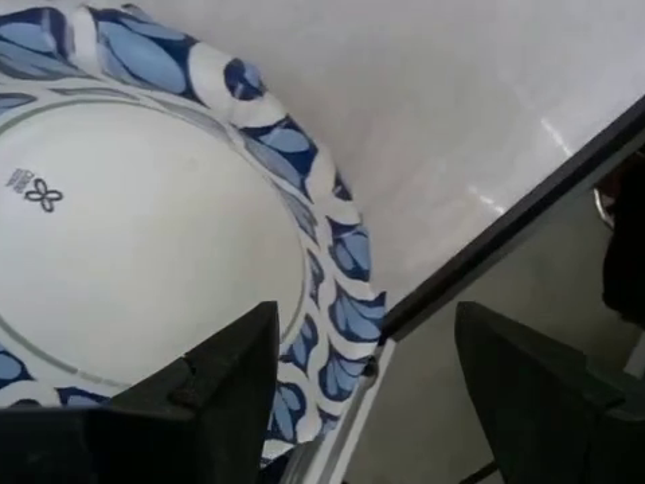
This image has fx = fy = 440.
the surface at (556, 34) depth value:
148 mm
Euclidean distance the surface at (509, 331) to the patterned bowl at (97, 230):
139 mm
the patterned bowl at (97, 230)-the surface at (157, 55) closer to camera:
The surface at (157, 55)
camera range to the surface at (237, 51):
140 mm
